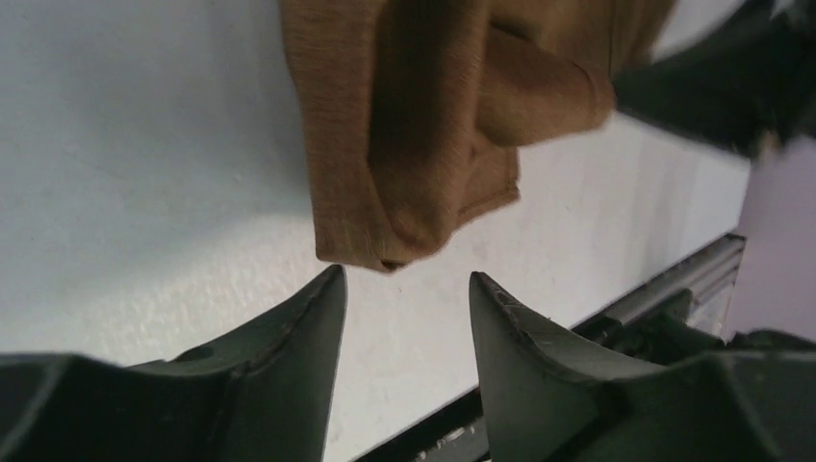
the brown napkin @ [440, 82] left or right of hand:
Right.
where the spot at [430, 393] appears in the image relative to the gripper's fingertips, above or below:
Below.
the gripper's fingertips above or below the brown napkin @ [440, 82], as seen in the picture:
Below.
